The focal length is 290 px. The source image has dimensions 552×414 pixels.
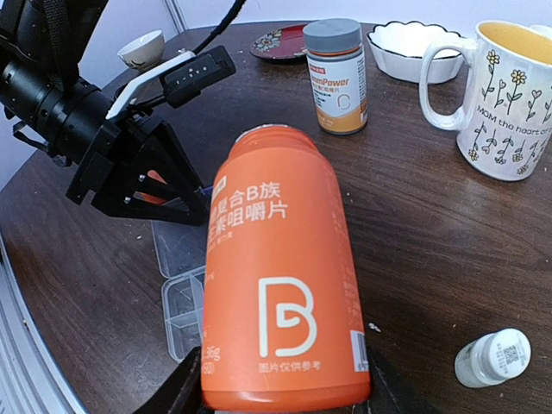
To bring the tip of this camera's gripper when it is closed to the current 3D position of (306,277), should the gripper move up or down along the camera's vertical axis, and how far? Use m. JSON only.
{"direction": "up", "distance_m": 0.035}

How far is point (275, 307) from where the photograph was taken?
0.07 m

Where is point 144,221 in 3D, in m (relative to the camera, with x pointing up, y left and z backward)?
(-0.016, 0.137, -0.274)

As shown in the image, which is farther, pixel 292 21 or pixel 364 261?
pixel 292 21

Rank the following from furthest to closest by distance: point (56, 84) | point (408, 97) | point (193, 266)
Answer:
point (408, 97) → point (193, 266) → point (56, 84)

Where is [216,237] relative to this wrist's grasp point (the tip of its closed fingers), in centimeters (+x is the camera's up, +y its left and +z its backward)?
(4.4, 2.2, 0.0)

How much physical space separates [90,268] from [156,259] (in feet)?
0.29

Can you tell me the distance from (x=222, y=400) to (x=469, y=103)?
0.26 metres

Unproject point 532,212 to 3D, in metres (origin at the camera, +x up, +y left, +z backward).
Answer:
(-0.007, -0.215, -0.185)

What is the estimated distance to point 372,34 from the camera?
0.34 metres

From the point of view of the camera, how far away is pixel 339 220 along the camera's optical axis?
0.10 metres

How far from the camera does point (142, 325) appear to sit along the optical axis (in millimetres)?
204

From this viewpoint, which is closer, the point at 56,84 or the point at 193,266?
the point at 56,84

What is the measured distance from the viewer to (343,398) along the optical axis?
0.199 feet

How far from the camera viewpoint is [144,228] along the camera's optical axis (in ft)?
0.88

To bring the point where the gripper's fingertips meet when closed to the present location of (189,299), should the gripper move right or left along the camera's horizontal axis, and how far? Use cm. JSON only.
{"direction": "left", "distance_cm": 6.9}

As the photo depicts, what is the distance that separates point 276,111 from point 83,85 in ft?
0.73

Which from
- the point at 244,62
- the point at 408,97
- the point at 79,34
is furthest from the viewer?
the point at 244,62

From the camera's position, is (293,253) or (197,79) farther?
(197,79)

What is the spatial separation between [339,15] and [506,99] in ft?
1.64

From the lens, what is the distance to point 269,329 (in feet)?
0.22

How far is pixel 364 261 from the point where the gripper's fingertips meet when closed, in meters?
0.12

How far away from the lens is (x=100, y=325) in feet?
0.69

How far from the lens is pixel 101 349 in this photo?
19.5 centimetres

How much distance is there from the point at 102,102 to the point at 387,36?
0.38 m

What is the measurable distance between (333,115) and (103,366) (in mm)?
305

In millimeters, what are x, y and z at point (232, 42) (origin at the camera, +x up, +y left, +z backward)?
(341, 101, -546)
